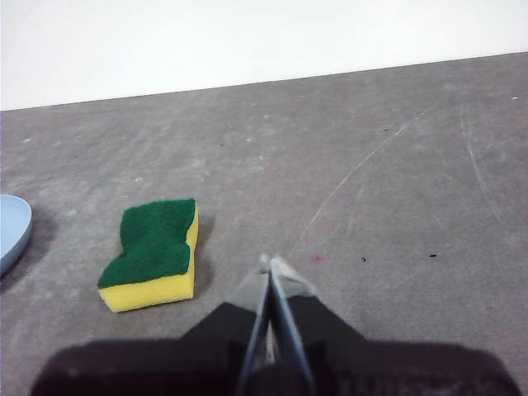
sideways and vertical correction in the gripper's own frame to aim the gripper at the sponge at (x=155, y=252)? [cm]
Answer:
Shift 9.0 cm left and 7.4 cm down.
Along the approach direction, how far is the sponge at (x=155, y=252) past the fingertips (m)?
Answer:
About 0.142 m along the axis.
